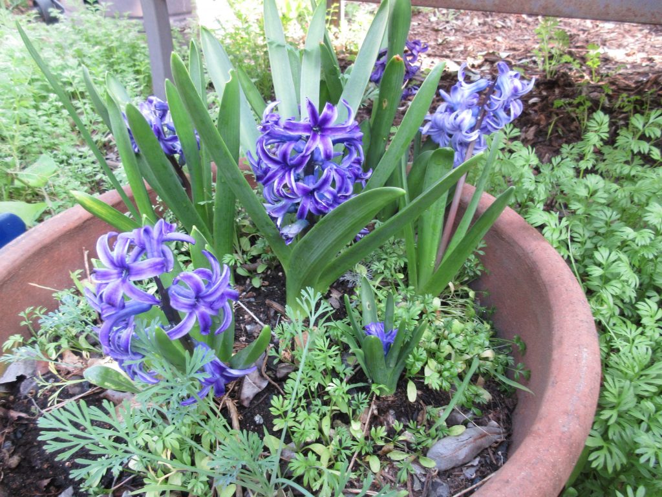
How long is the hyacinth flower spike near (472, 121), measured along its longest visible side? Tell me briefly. Best guess, 17.4 cm.
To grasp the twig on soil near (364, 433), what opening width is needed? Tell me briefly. Approximately 0.3 cm.
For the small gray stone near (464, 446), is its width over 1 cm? Yes
